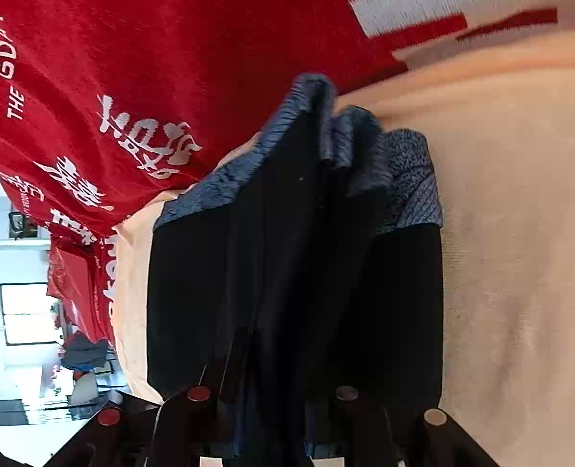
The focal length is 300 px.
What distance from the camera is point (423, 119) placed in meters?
0.16

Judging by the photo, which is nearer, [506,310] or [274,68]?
[506,310]

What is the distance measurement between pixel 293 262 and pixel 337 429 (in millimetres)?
64

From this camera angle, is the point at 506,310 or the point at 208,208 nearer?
the point at 506,310

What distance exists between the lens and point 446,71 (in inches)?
5.69

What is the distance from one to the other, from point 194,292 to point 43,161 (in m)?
0.50

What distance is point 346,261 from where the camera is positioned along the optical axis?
0.366 ft

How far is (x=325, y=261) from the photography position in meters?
0.11

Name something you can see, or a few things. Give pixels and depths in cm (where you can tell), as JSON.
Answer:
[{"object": "waistband", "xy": [373, 156], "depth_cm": 12.2}, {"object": "pants", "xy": [291, 271], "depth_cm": 11.1}, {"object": "window", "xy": [22, 315]}]

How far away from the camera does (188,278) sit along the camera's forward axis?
228 millimetres

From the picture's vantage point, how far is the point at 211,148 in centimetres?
29.4

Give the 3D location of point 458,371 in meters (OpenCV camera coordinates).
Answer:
(0.092, 0.070, 0.125)

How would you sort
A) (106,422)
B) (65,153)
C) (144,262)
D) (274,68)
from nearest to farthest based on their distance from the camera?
(106,422), (274,68), (65,153), (144,262)

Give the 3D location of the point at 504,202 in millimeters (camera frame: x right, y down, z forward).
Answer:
(113, -19, 123)

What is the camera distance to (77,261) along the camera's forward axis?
4.053 feet

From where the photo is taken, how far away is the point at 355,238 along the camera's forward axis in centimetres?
11.4

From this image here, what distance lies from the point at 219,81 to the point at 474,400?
0.25 metres

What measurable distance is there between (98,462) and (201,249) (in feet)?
0.62
